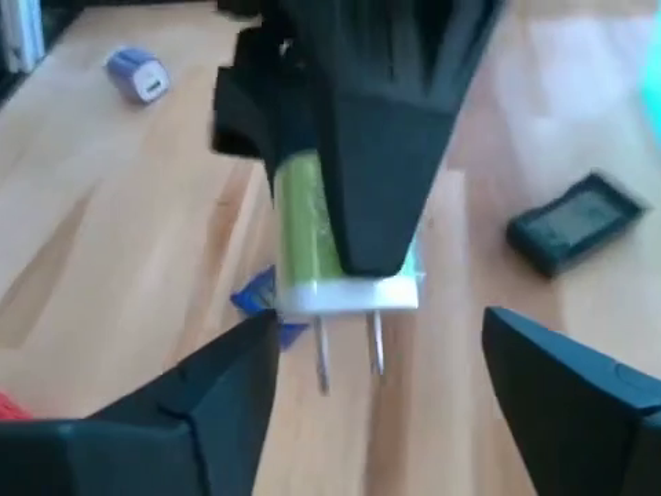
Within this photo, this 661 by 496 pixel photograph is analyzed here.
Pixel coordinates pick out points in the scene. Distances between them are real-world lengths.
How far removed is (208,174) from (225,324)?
0.364 ft

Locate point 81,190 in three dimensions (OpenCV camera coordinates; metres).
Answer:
(-0.164, -0.038, 0.299)

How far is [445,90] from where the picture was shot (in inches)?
3.66

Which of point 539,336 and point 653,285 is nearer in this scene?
point 539,336

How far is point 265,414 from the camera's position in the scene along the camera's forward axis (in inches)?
3.58

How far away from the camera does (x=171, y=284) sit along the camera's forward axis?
0.808ft

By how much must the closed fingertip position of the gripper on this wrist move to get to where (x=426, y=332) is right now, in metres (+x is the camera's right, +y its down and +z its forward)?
(0.031, 0.022, 0.102)

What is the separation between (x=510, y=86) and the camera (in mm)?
306

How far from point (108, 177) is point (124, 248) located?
0.222 feet

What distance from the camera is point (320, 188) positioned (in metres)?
0.10

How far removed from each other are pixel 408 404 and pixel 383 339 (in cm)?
3.2

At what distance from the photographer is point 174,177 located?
0.970 ft

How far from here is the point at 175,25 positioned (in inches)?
16.15

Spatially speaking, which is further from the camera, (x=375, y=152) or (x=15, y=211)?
(x=15, y=211)

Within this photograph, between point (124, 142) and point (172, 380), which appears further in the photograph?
point (124, 142)

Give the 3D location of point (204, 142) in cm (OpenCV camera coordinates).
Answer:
(-8.7, -7.3, 31.1)

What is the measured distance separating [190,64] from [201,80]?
0.03 m

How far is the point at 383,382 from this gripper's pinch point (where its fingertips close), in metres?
0.10

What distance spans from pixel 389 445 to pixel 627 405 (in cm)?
13.9

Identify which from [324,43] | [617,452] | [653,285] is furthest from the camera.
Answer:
[653,285]

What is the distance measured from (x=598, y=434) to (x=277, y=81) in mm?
122

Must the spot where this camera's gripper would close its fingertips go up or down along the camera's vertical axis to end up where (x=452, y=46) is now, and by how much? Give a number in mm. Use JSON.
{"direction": "up", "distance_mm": 61}

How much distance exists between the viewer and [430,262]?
233mm

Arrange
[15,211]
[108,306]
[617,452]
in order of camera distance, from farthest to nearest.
[15,211] → [108,306] → [617,452]

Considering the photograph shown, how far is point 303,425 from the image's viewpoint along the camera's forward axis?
19.4 cm

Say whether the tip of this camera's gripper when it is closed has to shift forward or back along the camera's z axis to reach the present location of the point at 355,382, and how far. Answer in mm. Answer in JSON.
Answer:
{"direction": "forward", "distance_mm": 93}

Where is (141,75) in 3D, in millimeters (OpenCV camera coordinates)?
(-138, -126, 329)
